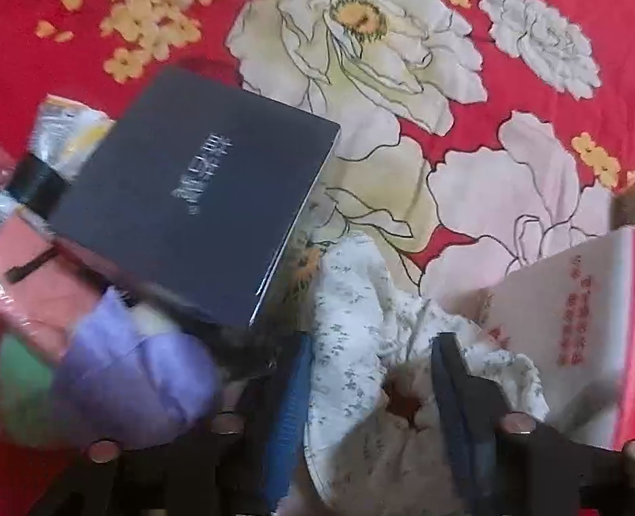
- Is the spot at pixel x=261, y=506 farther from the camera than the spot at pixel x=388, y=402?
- no
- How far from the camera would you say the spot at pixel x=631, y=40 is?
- 26.7 cm
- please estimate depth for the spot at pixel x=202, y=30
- 20.7 cm
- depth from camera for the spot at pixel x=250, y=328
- 10.8 cm
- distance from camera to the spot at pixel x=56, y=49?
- 19.2 cm
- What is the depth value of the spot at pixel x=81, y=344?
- 10.7 cm
